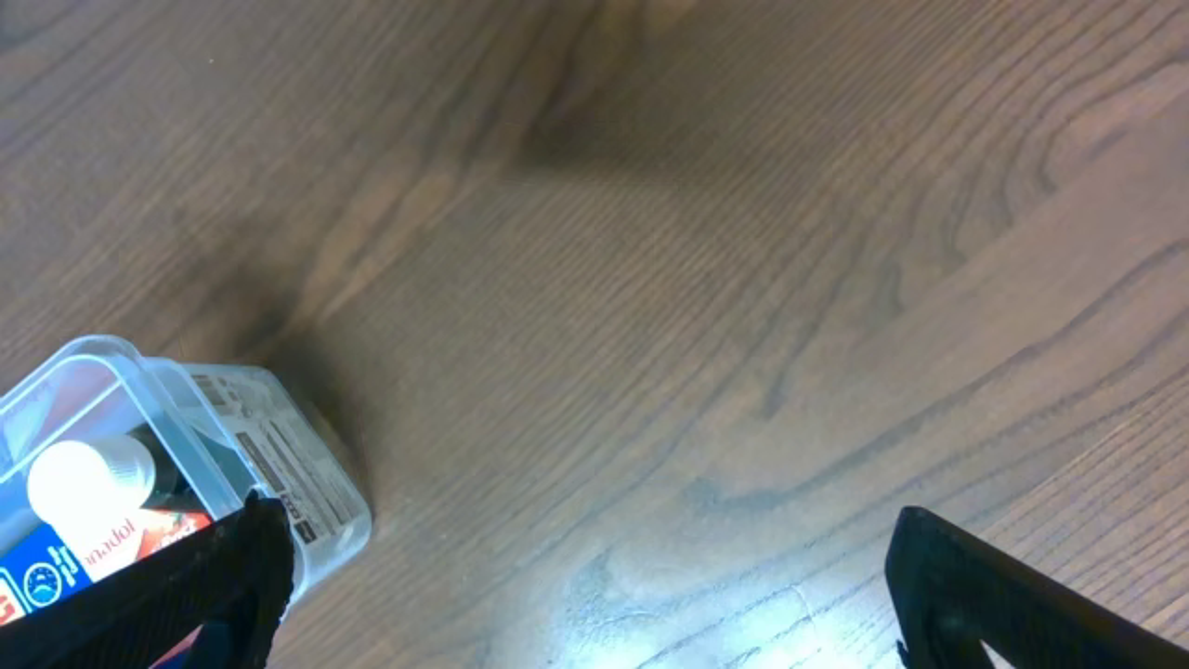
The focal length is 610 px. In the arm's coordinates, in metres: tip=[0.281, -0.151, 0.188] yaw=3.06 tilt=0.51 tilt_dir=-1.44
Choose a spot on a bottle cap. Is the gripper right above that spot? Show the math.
Bottle cap: at (93, 476)
Where the gripper would land: (639, 434)
Error right in the picture ≈ -0.177 m
Error up in the picture ≈ -0.007 m
Picture right, in the arm's axes = (cos(yaw), sin(yaw)) = (cos(3.06), sin(3.06)) = (-0.997, 0.082)
Picture up, in the arm's axes = (-sin(yaw), cos(yaw)) = (-0.082, -0.997)
Move = error right × picture right + error up × picture up = -0.177 × (-0.997, 0.082) + (-0.007) × (-0.082, -0.997) = (0.177, -0.008) m
New position = tip + move = (0.281, -0.151) + (0.177, -0.008) = (0.458, -0.159) m
Distance to move = √(0.177² + (-0.008)²) = 0.177 m
Lined up (within 0.02 m)? 0.177 ≥ 0.02, so no
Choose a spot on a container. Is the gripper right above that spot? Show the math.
Container: at (225, 419)
Where the gripper would land: (639, 434)
Error right in the picture ≈ -0.167 m
Error up in the picture ≈ 0.008 m
Picture right, in the arm's axes = (cos(yaw), sin(yaw)) = (cos(3.06), sin(3.06)) = (-0.997, 0.082)
Picture up, in the arm's axes = (-sin(yaw), cos(yaw)) = (-0.082, -0.997)
Move = error right × picture right + error up × picture up = -0.167 × (-0.997, 0.082) + 0.008 × (-0.082, -0.997) = (0.166, -0.022) m
New position = tip + move = (0.281, -0.151) + (0.166, -0.022) = (0.447, -0.173) m
Distance to move = √(0.166² + (-0.022)²) = 0.167 m
Lined up (within 0.02 m)? 0.167 ≥ 0.02, so no
